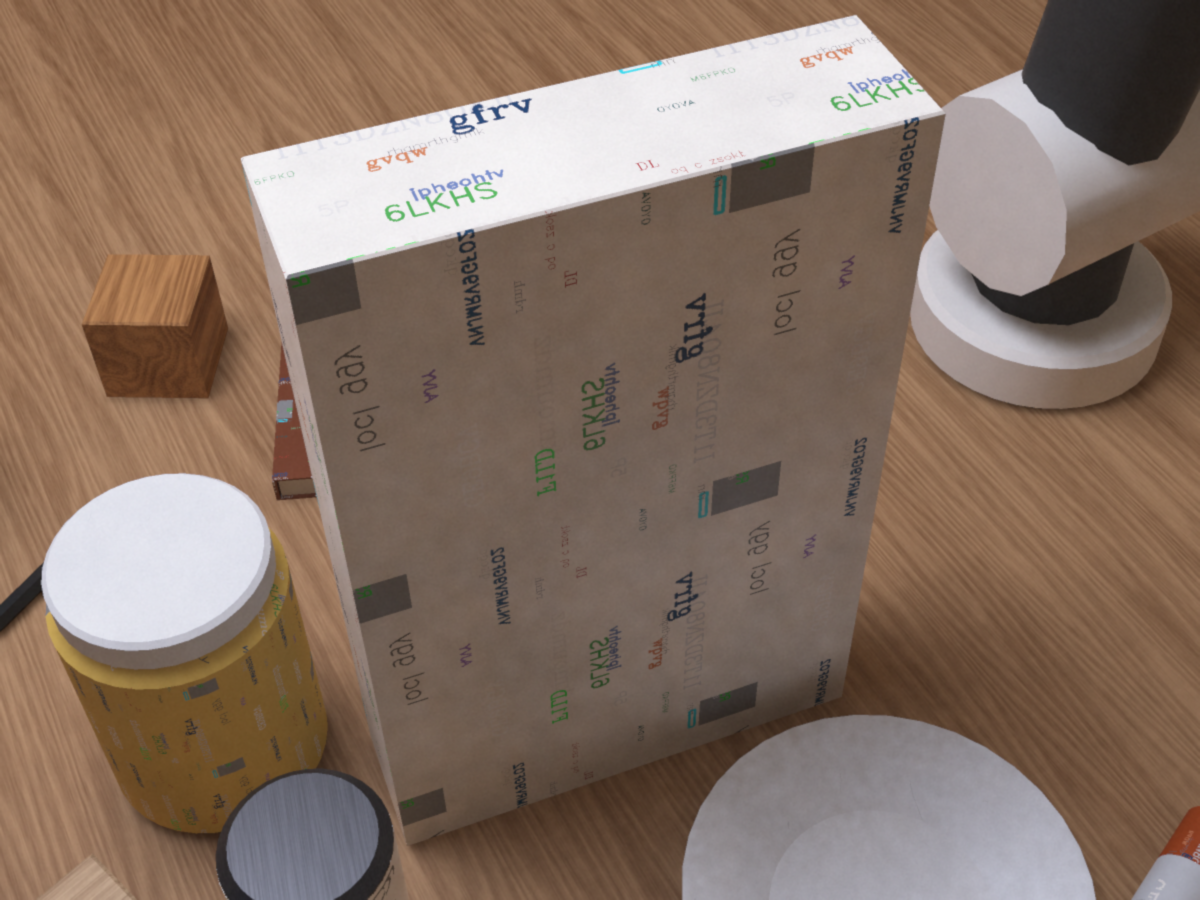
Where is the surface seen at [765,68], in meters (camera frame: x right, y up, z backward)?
(0.048, 0.111, -0.454)

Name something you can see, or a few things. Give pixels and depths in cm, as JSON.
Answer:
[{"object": "jar", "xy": [184, 646], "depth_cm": 52.9}]

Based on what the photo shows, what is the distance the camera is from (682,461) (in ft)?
1.657

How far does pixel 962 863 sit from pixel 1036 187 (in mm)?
289

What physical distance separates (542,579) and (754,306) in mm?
122

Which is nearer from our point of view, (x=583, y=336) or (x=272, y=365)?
(x=583, y=336)

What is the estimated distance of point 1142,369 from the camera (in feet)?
2.512

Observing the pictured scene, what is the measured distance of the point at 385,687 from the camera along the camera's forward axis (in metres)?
0.532

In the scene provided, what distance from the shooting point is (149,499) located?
0.568 m

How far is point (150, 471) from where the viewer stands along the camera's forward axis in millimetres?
746

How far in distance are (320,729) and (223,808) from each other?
0.049 m

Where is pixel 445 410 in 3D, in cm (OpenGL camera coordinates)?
(-4.4, 1.1, -44.9)

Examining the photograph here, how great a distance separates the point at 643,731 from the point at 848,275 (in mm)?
225

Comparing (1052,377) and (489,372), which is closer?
(489,372)

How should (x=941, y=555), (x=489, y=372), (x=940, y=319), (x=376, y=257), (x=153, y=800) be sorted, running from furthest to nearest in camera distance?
(x=940, y=319) → (x=941, y=555) → (x=153, y=800) → (x=489, y=372) → (x=376, y=257)

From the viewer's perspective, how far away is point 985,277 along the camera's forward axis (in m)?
0.737

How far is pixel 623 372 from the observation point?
46.5 cm

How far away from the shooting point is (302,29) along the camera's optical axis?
3.292 ft
